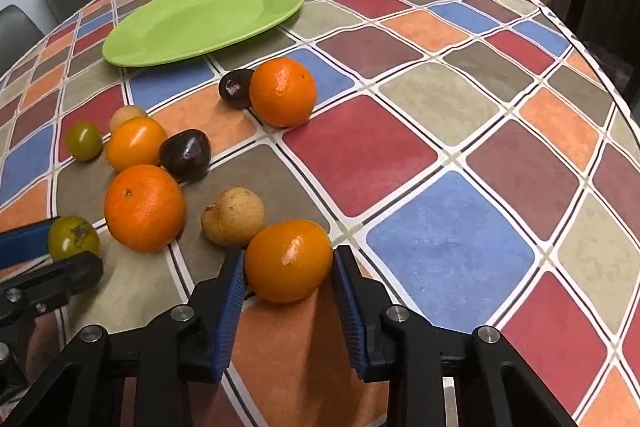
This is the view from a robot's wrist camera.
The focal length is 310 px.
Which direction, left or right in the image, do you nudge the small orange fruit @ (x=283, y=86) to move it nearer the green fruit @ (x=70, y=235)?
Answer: left
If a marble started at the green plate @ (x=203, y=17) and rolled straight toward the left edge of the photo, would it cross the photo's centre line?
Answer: no
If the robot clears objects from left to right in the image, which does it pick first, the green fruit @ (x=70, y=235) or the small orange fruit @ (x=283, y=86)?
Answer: the green fruit
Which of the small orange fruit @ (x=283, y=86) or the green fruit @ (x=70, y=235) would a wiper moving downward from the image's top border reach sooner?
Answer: the small orange fruit
